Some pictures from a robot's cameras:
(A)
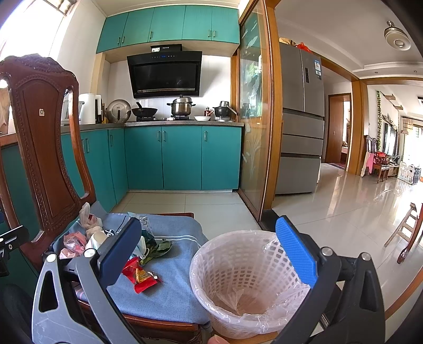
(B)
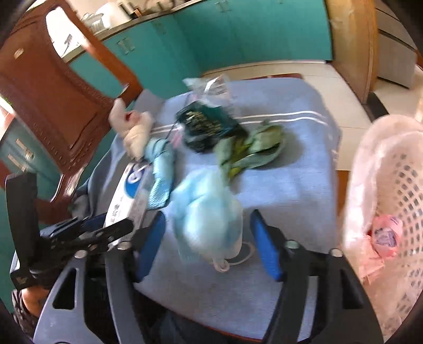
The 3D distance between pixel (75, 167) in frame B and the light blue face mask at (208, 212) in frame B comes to 30 cm.
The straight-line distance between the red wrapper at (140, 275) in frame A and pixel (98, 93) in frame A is 213 cm.
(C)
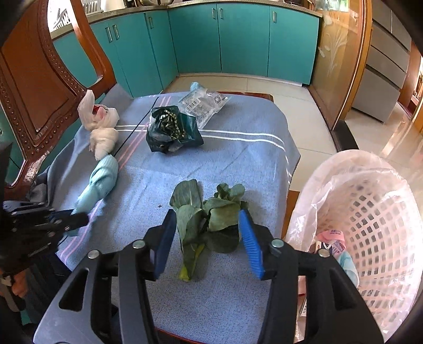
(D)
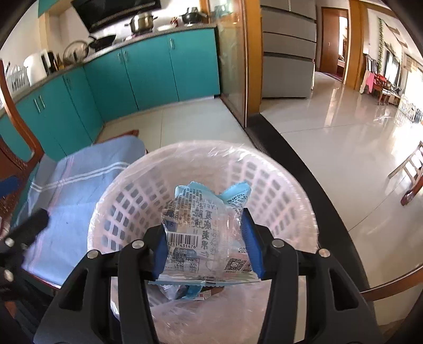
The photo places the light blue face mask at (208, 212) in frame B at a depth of 11 cm.
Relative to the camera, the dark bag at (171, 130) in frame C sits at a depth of 20 cm.
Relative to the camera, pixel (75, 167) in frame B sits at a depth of 24 cm.
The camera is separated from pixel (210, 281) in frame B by 13 cm.
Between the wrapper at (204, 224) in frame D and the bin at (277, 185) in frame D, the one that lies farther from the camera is the bin.
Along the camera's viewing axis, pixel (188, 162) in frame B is 23 cm out.
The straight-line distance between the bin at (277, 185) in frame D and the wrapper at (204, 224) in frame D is 15 cm.
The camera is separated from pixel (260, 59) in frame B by 115 cm.
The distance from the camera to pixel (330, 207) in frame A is 148 cm.
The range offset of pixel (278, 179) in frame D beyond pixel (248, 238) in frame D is 12 cm.
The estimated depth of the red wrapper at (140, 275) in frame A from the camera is 27 cm.
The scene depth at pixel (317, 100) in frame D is 153 cm.
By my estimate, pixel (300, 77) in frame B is 25 cm from the camera.
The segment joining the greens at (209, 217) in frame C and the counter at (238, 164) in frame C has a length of 9 cm.
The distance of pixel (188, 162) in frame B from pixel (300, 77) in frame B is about 28 cm.
